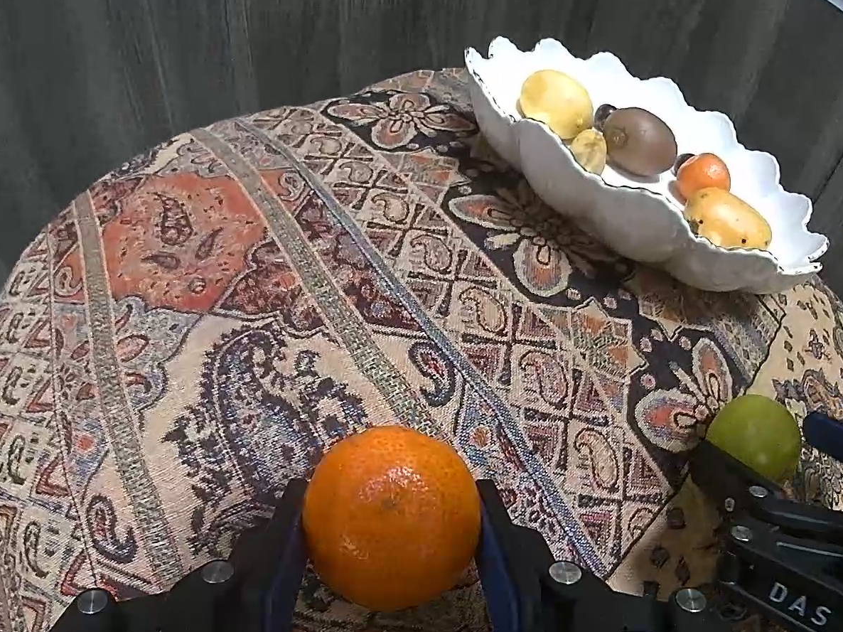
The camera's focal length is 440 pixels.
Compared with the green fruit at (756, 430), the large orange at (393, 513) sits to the left in the photo.
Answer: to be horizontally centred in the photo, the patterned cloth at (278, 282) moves right.
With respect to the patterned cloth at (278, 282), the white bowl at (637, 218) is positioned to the right in the frame.
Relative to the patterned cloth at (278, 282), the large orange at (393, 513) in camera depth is closer.
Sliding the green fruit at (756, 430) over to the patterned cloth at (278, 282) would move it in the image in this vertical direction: up.
